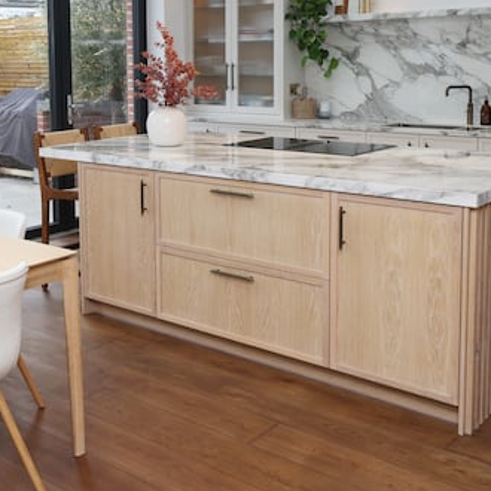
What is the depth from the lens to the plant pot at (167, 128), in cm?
422.7
